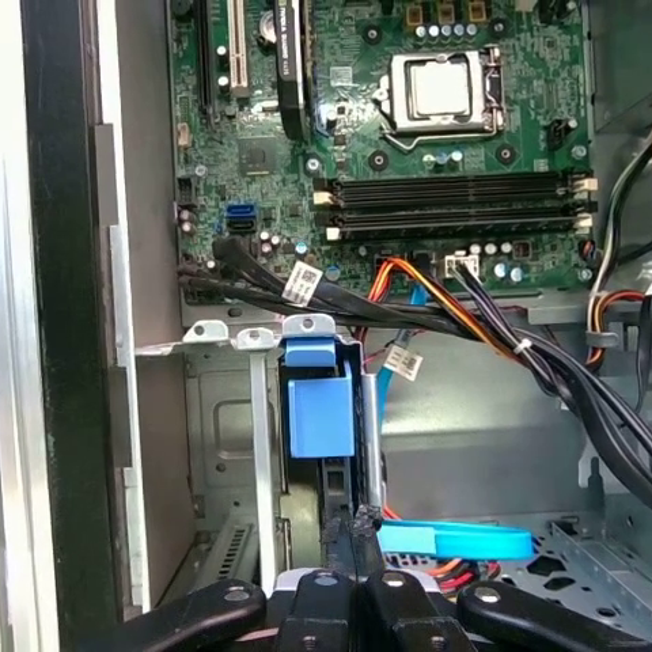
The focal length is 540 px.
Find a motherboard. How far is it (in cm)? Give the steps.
Position in the image: (353, 135)
Edges: (175, 146), (588, 146)
Apparent size = 588 - 175 = 413 px
Actual size ≈ 24.5 cm
Depth = focal length × actual size / apparent size = 540 × 24.5 / 413 = 32.0 cm
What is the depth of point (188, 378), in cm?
33.3
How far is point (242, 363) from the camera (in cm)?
33.3
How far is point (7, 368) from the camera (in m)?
0.338
